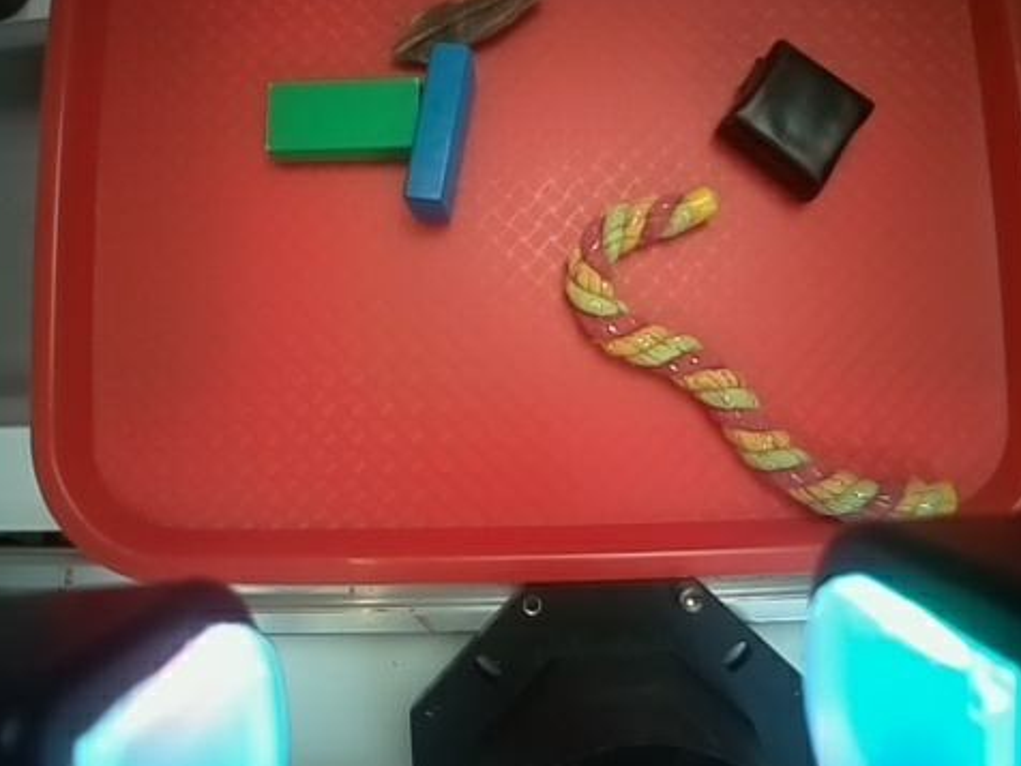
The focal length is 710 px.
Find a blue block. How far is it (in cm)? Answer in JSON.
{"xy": [438, 131], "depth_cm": 25.7}
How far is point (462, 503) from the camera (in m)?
0.270
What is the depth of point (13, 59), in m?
0.285
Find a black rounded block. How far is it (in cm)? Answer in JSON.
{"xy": [796, 116], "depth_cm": 26.6}
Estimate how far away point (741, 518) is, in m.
0.272
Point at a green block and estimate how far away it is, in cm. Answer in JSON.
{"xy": [342, 116], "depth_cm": 27.3}
